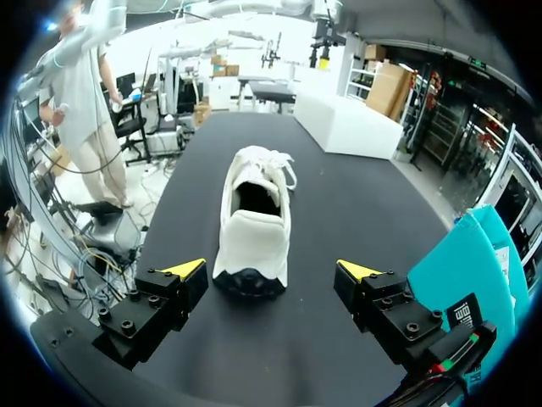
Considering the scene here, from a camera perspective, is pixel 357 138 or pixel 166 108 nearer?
pixel 357 138

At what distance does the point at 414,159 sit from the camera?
2716 millimetres

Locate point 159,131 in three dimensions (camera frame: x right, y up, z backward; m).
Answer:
(-1.221, 0.749, -1.584)

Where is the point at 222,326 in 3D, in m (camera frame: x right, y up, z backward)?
(-0.054, -0.140, -0.158)

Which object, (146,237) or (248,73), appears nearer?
(146,237)

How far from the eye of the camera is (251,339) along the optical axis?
0.494 feet

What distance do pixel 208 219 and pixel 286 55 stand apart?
444.9 centimetres

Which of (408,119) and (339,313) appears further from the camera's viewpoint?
(408,119)

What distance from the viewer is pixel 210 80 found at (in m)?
3.335

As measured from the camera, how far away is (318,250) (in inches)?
9.90

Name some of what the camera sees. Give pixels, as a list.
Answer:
- shoe (251, 216)

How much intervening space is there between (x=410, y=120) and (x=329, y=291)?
3.618 meters

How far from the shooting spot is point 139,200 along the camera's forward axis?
126.5cm

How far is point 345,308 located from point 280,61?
14.589 ft

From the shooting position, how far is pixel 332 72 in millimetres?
3669

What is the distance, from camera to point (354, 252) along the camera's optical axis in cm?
25.3

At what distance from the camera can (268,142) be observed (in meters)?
0.506

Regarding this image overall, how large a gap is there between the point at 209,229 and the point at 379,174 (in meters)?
0.484
